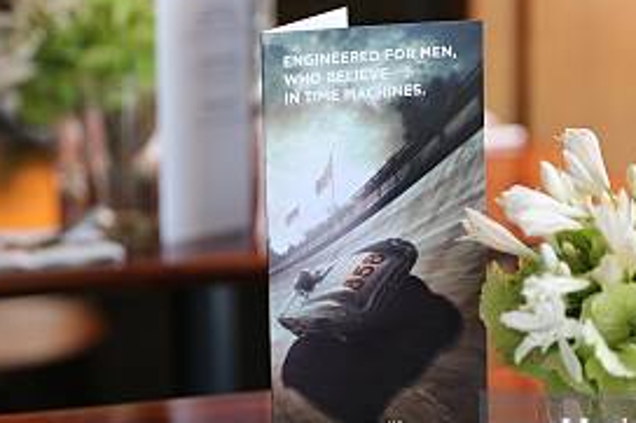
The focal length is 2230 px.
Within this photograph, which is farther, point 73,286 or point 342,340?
point 73,286

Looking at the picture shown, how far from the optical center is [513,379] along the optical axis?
1.95m

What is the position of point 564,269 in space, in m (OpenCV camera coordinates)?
(0.16, 0.04, 1.43)

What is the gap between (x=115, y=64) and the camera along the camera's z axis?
9.25 ft

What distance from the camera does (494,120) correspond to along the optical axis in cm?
373

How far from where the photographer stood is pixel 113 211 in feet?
9.09

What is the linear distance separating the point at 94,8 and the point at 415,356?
132 cm

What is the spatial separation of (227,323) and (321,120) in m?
1.58

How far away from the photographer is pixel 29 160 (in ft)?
10.8

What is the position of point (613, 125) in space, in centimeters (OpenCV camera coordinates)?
(53, -16, 401)

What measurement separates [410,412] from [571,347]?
0.86ft

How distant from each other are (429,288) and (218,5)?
1.06 meters

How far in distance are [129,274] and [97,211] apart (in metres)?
0.24

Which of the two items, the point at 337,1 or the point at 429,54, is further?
the point at 337,1

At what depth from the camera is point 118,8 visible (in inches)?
113

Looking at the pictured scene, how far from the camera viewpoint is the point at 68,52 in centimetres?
284

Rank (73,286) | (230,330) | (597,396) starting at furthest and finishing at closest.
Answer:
(230,330)
(73,286)
(597,396)

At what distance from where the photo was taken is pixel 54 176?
10.3 feet

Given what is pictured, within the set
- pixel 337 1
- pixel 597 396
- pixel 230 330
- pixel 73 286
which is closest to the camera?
pixel 597 396

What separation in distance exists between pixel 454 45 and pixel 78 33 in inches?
50.0

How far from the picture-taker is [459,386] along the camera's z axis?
167cm

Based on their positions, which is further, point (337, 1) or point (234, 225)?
point (337, 1)

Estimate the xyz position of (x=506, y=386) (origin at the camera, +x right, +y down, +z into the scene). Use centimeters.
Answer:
(16, 15, 193)
